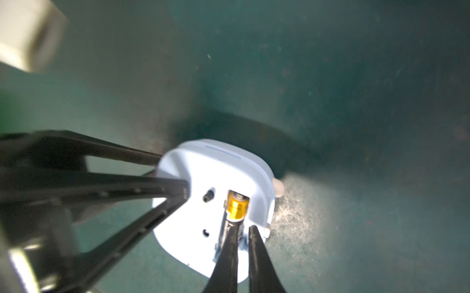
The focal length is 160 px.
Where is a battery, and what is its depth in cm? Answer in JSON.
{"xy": [237, 200], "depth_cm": 10.3}
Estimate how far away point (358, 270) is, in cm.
13.1
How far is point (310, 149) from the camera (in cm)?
12.9
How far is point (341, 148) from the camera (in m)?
0.122
